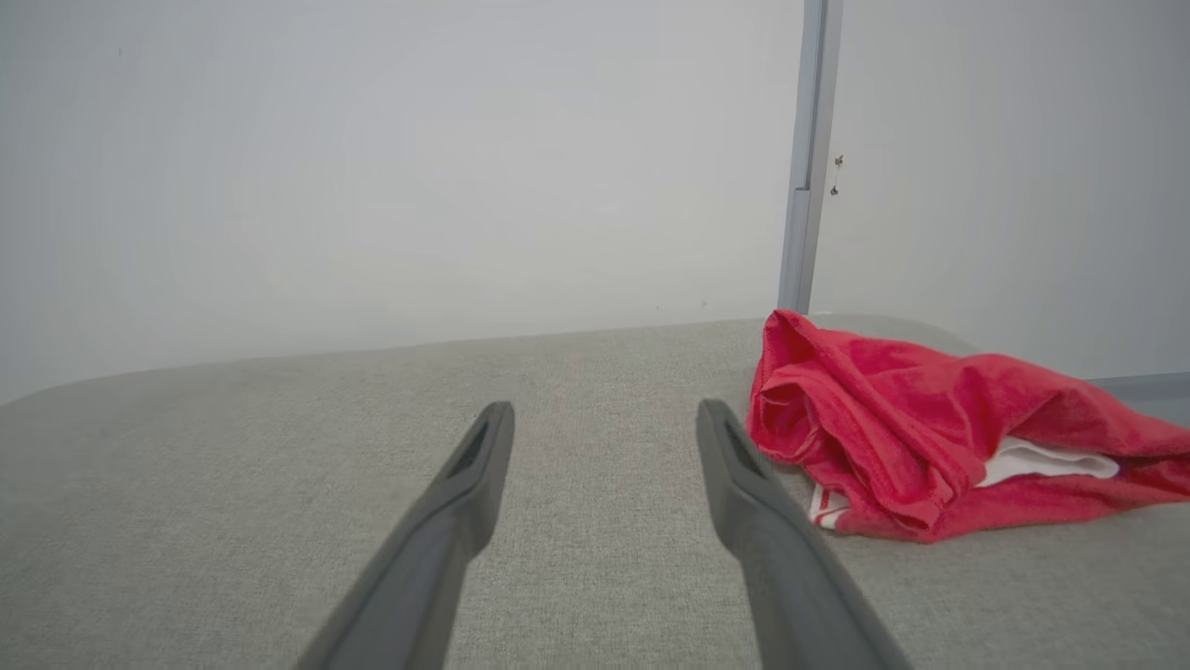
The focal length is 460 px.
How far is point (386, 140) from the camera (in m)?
0.554
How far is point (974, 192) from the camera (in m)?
0.637
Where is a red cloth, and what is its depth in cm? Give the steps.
Pixel: (881, 412)
Endpoints: (952, 536), (989, 354)
Apparent size = √((989 - 952)² + (536 - 354)²) = 186 px
Physical size ≈ 9.7 cm
Depth = focal length · physical size / apparent size = 460 · 9.7 / 186 = 24.0 cm
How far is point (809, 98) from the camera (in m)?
0.567
